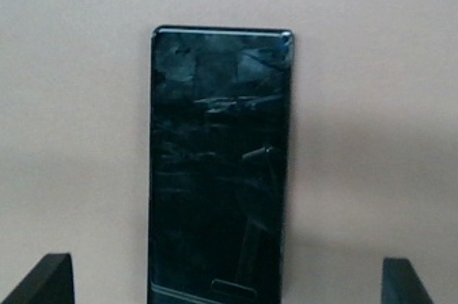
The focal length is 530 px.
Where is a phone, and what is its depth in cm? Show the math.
Position in the image: (219, 111)
Edge pixels: (150, 173), (286, 178)
Apparent span = √((286 − 150)² + (178 − 173)²) = 136 px
Real span ≈ 6.9 cm
Depth = focal length × real span ÷ apparent span = 530 × 6.9 ÷ 136 = 26.9 cm
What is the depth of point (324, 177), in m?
0.28
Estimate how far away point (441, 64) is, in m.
0.27
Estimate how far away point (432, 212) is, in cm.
27.8
